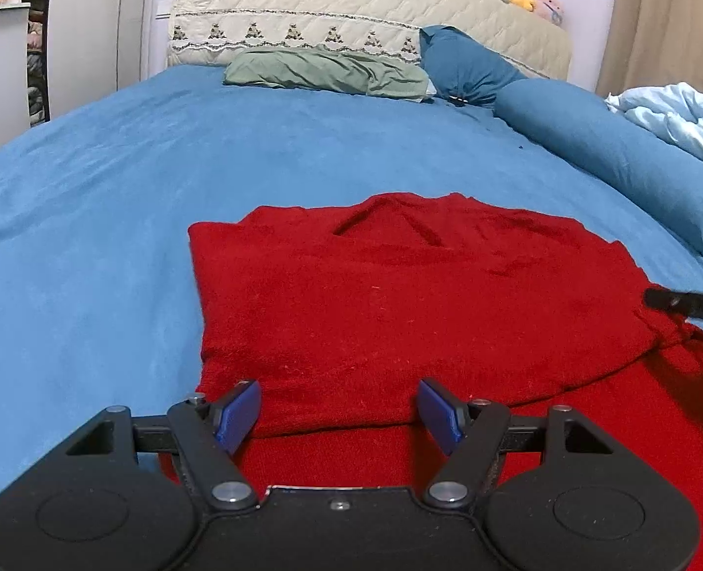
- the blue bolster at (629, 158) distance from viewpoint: 579 mm
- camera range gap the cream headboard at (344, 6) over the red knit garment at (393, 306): 961 mm
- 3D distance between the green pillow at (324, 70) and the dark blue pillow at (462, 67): 605 mm
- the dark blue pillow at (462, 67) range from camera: 1199 mm
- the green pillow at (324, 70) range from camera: 948 mm
